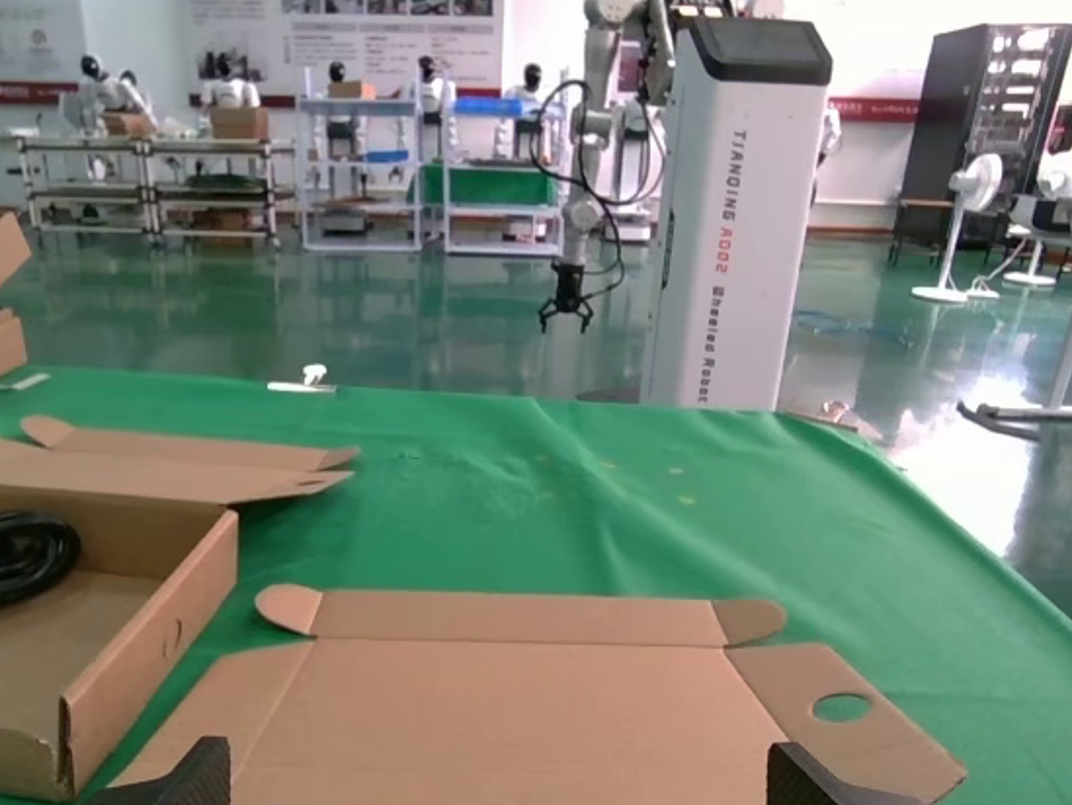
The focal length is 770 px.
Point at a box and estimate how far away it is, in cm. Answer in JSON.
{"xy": [534, 741], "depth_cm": 32.1}
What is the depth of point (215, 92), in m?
5.375
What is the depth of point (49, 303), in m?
3.983
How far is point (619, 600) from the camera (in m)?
0.453
